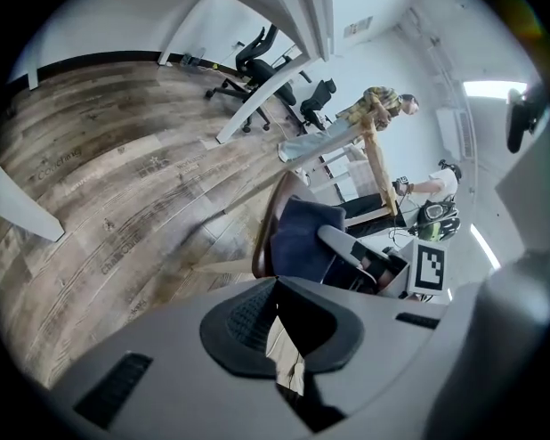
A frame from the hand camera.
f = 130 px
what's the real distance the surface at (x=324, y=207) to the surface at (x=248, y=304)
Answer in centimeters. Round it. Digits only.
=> 18
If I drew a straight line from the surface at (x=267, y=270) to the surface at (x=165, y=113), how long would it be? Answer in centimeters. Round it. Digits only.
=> 94
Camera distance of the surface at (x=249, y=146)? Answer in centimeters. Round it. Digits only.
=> 98
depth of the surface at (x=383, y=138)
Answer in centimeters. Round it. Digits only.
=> 213
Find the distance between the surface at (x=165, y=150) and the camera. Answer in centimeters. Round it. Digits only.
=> 48
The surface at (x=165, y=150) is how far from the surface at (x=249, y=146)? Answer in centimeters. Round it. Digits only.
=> 65
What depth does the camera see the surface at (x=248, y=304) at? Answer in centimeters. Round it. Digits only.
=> 7
